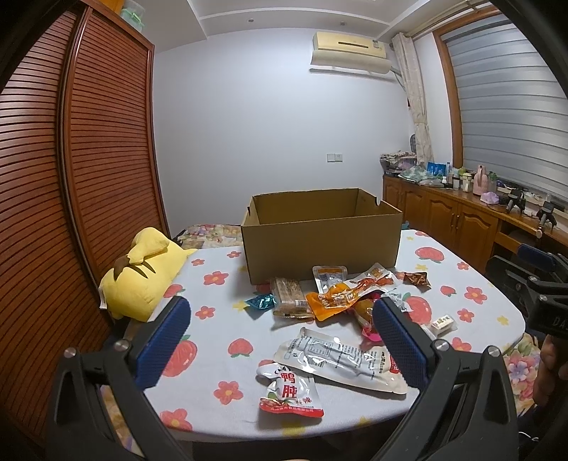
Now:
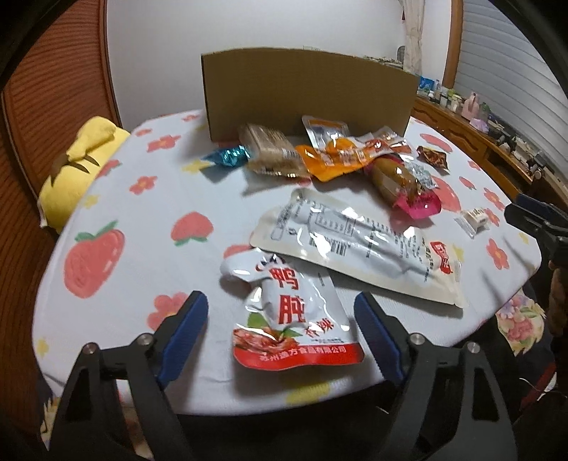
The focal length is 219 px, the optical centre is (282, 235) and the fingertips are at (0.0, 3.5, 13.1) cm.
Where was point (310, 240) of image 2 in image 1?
[304, 359]
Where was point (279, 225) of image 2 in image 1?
[289, 351]
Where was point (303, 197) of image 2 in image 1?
[305, 334]
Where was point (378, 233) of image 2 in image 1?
[344, 354]
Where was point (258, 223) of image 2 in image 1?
[278, 349]
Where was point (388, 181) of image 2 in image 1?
[361, 319]
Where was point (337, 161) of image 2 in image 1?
[332, 305]
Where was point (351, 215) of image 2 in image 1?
[330, 344]
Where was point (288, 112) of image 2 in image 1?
[304, 263]
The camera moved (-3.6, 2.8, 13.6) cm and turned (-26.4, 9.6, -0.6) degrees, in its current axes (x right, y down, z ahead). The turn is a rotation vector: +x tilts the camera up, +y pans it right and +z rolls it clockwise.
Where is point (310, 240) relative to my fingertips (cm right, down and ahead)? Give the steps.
Same point in image 1: (304, 359)
Lens distortion: too large to triangulate
Estimated depth ≈ 14.1 cm
Right of the camera = (x - centre x) × depth / focal length = (310 - 282) × 14.1 / 219 = 1.8 cm
Down from the camera = (y - centre y) × depth / focal length = (240 - 235) × 14.1 / 219 = 0.3 cm
From the fingertips = (right, down, depth) - fingertips = (1.8, 0.3, 14.1) - (0.0, 3.5, 13.1) = (1.8, -3.2, 1.0) cm
Between the fingers? no
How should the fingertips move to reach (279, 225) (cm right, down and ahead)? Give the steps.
Same point in image 1: (289, 351)
Lens distortion: noticeable, but triangulation still works here
With the camera's turn undone = (289, 351) rotated by (26.4, -9.6, 0.6) degrees = (252, 241)
Disparity in x = 252 - 279 = -27 px
Pixels from centre = 252 - 282 = -30 px
Depth = (focal length × move right - pixels from centre × move ahead) / disparity = (219 × (-3.6) - (-30) × 13.6) / (-27) = (-788.4 - (-408)) / (-27) = -380.4 / (-27) = 14.1 cm
Right of the camera = (x - centre x) × depth / focal length = (279 - 282) × 14.1 / 219 = -0.2 cm
Down from the camera = (y - centre y) × depth / focal length = (225 - 235) × 14.1 / 219 = -0.6 cm
From the fingertips = (right, down, depth) - fingertips = (-0.2, -0.6, 14.1) - (0.0, 3.5, 13.1) = (-0.2, -4.1, 1.0) cm
Between the fingers? no
